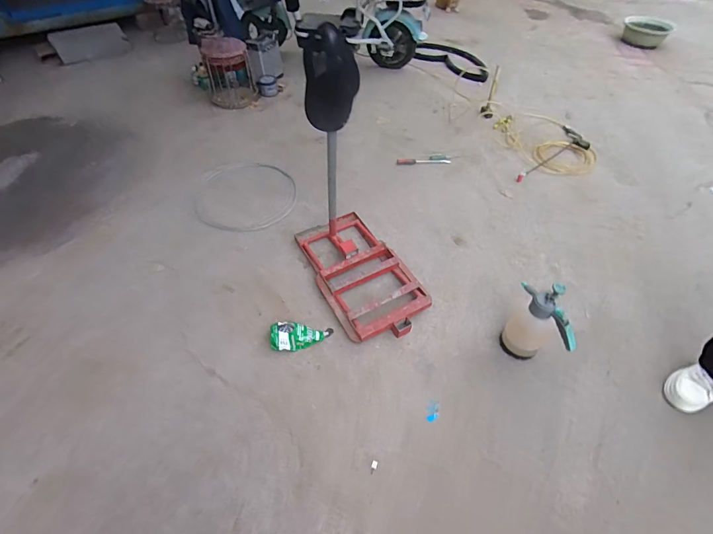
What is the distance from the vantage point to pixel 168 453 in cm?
105.4

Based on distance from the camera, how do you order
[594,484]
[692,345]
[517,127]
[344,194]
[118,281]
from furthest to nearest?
[517,127]
[344,194]
[118,281]
[692,345]
[594,484]

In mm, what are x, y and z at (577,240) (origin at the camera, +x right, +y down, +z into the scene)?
(937, -111, 1577)

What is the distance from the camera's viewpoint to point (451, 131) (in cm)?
204.5

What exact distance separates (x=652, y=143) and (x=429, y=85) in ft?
4.264

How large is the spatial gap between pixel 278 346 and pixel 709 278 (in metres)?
1.695

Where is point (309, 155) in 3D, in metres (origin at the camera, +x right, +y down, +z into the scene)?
(-0.246, -0.589, 1.960)

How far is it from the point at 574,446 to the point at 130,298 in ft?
5.162

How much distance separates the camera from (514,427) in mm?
1118

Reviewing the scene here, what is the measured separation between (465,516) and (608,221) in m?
1.362

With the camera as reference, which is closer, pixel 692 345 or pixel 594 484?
pixel 594 484

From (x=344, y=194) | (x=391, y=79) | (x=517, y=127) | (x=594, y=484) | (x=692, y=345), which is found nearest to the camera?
(x=594, y=484)

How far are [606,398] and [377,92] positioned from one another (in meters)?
2.014

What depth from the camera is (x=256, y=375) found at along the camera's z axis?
1.218m

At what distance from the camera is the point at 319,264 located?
1.457 metres

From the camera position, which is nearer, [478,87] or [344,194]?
[344,194]

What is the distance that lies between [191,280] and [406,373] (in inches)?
35.79

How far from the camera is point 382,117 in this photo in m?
2.136

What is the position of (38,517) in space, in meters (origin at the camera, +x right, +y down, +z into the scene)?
(-0.809, 0.637, 0.944)

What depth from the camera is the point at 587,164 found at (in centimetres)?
187.2

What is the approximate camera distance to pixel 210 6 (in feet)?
7.074

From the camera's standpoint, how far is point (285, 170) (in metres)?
1.900

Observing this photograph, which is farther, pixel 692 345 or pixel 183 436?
pixel 692 345
